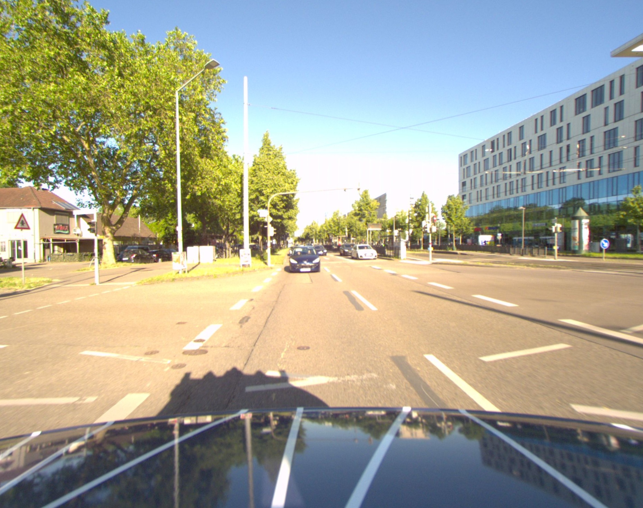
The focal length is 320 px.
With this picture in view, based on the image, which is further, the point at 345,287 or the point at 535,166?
the point at 535,166

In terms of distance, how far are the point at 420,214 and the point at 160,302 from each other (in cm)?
4830

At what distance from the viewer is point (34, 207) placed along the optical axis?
3474 centimetres

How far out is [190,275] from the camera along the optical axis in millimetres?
16427

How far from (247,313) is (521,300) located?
23.9 feet

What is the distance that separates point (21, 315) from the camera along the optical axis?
790 centimetres

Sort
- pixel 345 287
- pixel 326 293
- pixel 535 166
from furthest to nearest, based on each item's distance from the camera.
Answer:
1. pixel 535 166
2. pixel 345 287
3. pixel 326 293

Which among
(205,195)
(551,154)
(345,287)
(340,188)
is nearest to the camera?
(345,287)

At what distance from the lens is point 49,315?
25.9 feet

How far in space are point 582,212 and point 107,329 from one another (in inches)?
1817

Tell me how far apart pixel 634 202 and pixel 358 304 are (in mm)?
39336

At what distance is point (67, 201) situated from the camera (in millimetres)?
41417

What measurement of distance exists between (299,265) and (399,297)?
8.27m

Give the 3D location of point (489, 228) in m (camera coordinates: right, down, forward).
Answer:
(38.50, -5.97, 75.93)

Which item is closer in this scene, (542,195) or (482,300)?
(482,300)

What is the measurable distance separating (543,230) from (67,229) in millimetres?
72227

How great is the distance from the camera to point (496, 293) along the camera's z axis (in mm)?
10067

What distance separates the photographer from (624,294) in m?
9.50

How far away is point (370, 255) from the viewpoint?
93.8ft

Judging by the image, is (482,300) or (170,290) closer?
(482,300)

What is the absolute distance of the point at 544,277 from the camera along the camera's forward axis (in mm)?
13741

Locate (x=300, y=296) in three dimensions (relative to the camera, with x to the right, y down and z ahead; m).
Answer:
(-0.70, 1.37, 10.08)

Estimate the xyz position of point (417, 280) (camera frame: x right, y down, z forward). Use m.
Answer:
(3.94, 1.11, 13.47)
